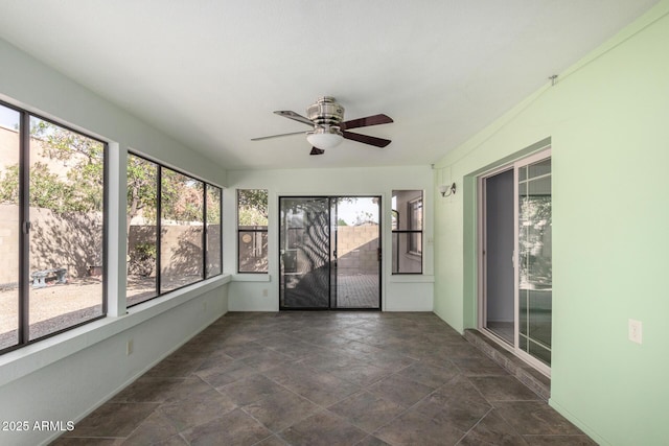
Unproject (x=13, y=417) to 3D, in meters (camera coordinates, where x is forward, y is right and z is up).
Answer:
(1.79, -1.90, -1.15)

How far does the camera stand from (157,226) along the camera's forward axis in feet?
11.2

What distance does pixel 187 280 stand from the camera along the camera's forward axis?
4141 millimetres

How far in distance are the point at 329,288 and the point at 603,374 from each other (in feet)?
12.6

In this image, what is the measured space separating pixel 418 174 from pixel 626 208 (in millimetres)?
3501

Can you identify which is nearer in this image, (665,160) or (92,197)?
(665,160)

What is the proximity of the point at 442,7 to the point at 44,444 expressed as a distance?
347 cm

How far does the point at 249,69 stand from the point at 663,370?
2.92 metres

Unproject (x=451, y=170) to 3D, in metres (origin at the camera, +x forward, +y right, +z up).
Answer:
(4.38, 1.69, 0.76)

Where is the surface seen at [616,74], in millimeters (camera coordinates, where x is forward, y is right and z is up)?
(1763, 1645, 867)

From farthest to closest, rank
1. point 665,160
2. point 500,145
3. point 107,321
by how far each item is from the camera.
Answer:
1. point 500,145
2. point 107,321
3. point 665,160

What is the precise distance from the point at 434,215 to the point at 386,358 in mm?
2622

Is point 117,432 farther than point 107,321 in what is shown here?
No

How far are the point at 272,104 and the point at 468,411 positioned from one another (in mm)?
2925

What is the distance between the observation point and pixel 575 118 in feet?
6.79

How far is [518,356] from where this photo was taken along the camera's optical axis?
3.07 metres

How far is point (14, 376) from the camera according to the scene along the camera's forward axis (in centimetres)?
174

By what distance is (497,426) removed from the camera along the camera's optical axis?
6.98ft

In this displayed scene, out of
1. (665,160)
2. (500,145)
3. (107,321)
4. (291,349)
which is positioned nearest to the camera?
(665,160)

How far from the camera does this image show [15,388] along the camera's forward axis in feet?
5.90

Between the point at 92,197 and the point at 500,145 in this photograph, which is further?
the point at 500,145

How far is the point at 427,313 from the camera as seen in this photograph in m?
5.00

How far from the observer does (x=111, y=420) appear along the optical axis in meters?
2.21
